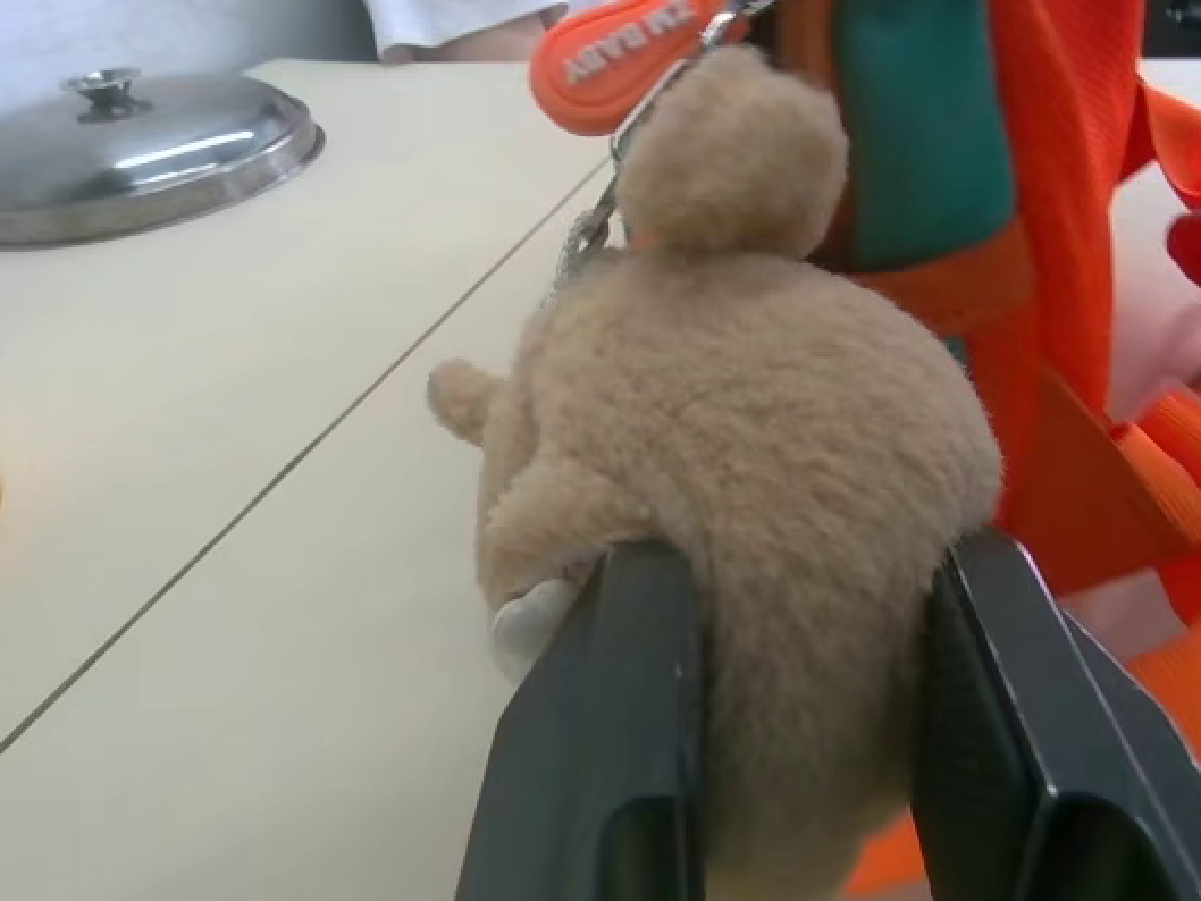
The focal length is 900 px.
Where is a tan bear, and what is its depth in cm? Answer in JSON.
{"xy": [734, 455], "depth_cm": 8.0}
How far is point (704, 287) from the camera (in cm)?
9.2
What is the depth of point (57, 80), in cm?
60.6
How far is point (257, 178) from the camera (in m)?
0.53
